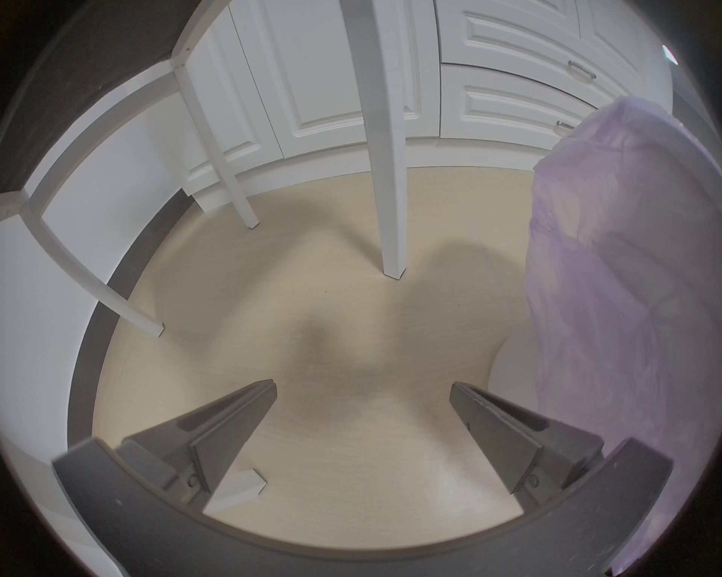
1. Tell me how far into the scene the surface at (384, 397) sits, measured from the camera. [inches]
7.6 in
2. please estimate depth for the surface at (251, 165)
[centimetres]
44.3 cm
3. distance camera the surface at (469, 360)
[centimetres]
19.8 cm
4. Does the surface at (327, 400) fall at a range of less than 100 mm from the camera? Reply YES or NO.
NO
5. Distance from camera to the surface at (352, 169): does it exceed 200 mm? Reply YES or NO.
YES
